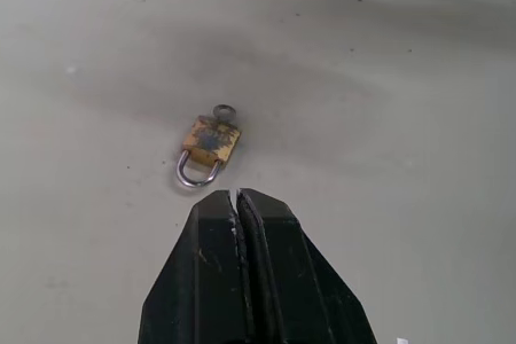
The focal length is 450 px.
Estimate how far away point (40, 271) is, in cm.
17.4
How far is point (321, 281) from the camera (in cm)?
6.7
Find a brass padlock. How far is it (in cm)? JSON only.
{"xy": [210, 142], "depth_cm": 21.3}
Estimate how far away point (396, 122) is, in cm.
24.0
